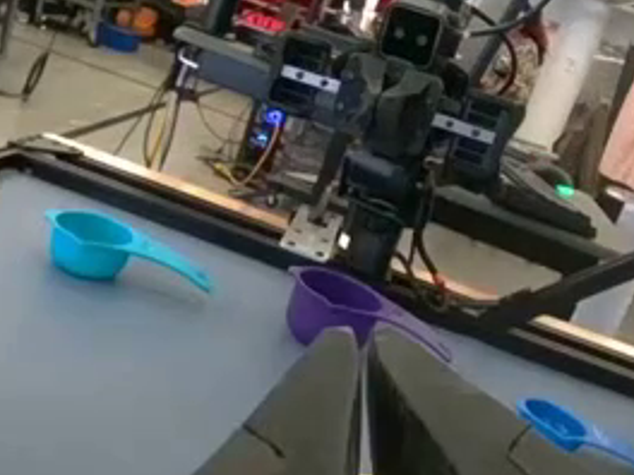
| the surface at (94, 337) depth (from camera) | 50.6 cm |
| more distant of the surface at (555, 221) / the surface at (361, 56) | the surface at (555, 221) |
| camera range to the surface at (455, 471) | 6.7 cm |
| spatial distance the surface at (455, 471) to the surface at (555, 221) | 112.7 cm |
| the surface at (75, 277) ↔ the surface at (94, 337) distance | 8.7 cm |
